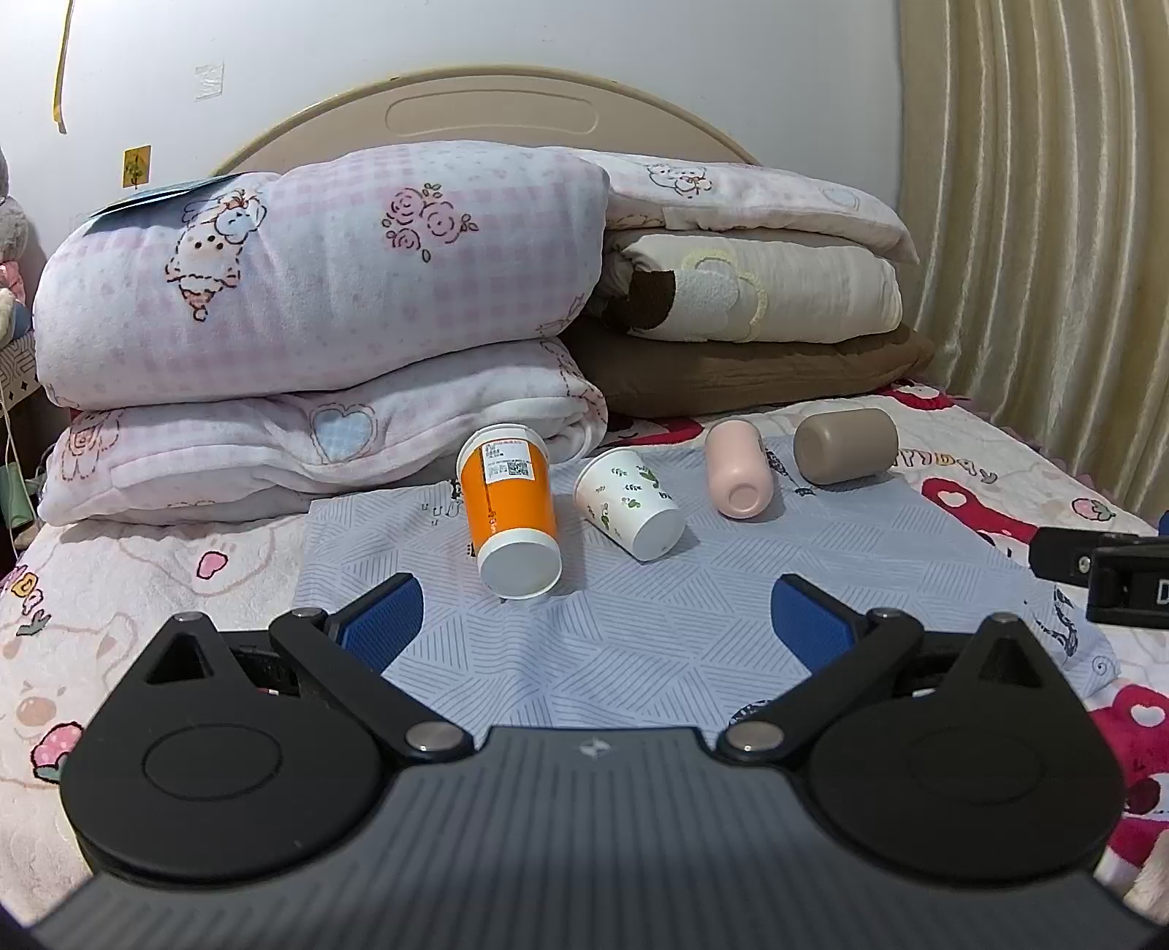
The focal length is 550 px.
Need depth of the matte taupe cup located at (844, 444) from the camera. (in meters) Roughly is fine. 0.52 m
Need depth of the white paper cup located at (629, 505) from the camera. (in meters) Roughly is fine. 0.43 m
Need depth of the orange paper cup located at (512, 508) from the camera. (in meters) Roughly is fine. 0.39 m
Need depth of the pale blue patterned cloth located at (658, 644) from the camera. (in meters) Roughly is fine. 0.36 m
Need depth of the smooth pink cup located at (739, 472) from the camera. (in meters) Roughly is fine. 0.48 m
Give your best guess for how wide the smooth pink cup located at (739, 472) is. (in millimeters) 60 mm
